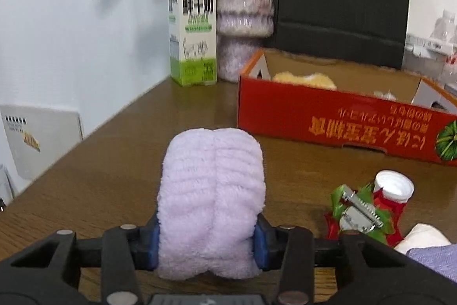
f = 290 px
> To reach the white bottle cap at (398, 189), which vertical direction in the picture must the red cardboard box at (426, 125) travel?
down
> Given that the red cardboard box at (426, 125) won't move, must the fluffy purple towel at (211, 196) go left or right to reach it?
right
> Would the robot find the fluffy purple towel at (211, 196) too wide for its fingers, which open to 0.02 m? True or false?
true
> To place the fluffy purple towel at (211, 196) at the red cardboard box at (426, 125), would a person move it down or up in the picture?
up
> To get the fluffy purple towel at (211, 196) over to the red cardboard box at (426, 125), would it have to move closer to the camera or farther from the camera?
farther
